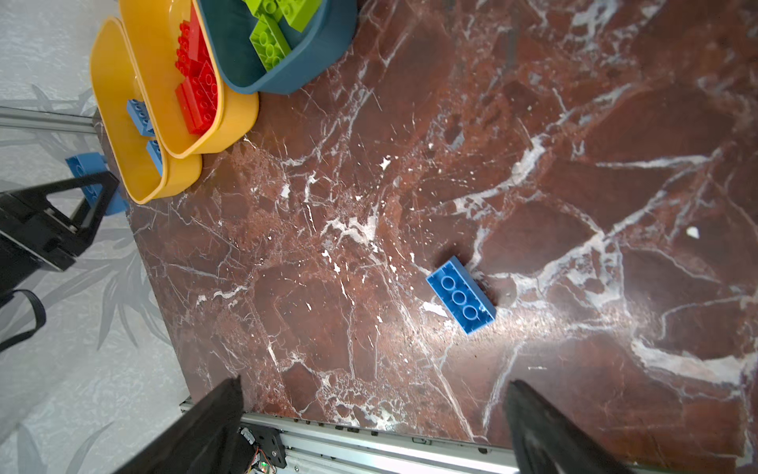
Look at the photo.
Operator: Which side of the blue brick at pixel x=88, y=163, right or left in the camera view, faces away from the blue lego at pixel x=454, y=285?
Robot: left
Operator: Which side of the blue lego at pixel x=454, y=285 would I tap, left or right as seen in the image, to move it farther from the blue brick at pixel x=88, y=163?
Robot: left
